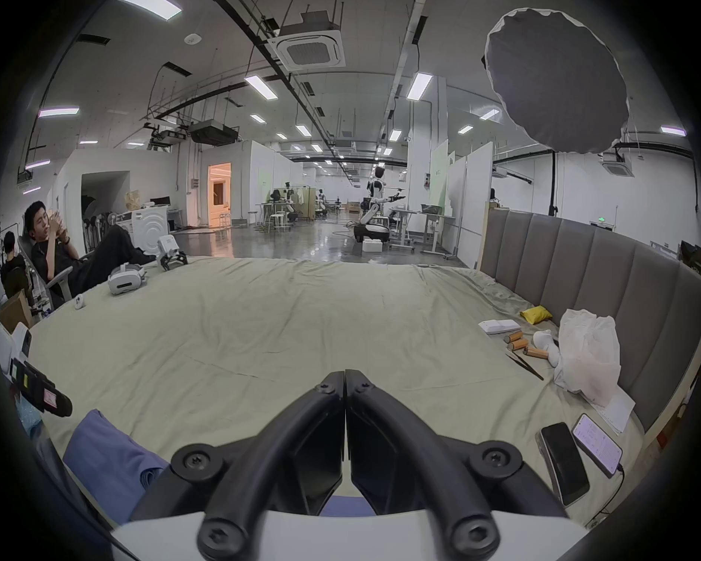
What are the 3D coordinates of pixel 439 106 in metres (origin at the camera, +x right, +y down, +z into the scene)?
(2.519, -4.932, 4.320)

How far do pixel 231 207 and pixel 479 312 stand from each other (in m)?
7.507

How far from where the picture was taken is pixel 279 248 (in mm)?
3625

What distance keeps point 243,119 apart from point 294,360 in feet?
26.402

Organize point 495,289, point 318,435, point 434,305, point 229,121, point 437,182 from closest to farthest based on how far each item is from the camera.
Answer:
point 318,435 < point 434,305 < point 495,289 < point 437,182 < point 229,121

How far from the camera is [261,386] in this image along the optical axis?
1.018ft

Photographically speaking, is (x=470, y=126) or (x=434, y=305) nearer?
(x=434, y=305)

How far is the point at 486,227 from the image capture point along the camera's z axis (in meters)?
0.941

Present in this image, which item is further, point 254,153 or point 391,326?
point 254,153

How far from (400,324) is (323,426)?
482 mm

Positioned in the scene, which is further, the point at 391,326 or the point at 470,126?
the point at 470,126

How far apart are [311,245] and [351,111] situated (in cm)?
540.1

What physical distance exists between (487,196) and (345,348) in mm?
2628

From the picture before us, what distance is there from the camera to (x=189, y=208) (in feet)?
18.177

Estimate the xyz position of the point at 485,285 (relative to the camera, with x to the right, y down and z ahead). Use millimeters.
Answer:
(588, 20, 803)

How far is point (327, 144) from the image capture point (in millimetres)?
6419

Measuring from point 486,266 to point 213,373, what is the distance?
1.167 meters

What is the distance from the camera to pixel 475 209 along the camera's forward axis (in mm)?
2475

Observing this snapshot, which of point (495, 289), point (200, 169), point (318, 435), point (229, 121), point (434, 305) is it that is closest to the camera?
point (318, 435)

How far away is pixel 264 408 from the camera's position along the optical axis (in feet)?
0.884

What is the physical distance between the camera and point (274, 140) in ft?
20.214

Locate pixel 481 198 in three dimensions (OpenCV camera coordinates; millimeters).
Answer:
(1679, -1049, 2245)

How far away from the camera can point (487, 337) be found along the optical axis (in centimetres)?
46.8
